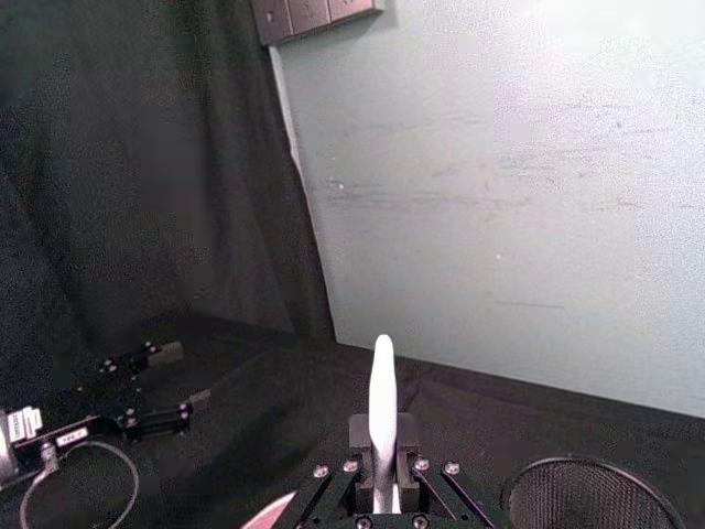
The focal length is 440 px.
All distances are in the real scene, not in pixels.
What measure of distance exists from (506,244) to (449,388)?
349 millimetres

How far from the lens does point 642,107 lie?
586 mm

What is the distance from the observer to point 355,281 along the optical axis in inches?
38.83

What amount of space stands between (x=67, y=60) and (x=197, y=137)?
0.232m

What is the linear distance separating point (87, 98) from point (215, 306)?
0.454 meters

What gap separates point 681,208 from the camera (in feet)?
1.980

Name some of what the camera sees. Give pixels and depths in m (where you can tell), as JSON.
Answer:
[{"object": "handle", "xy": [381, 402], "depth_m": 0.146}, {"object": "mesh cup", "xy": [589, 498]}]

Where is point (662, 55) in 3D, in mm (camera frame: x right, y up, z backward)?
(402, 271, -557)

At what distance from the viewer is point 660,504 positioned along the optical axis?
0.233 m

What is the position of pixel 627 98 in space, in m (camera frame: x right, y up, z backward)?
(0.380, 0.230, -0.593)

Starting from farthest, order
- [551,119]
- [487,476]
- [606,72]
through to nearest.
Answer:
[551,119], [606,72], [487,476]

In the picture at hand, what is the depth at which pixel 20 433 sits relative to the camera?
344 mm

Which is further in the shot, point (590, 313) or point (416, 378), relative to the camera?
point (590, 313)

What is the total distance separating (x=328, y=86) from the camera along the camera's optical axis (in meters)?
0.841

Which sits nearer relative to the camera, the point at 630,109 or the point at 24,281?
the point at 630,109

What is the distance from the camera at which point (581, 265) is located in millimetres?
704

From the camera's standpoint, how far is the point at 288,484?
418mm

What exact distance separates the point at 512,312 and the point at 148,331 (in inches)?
26.91
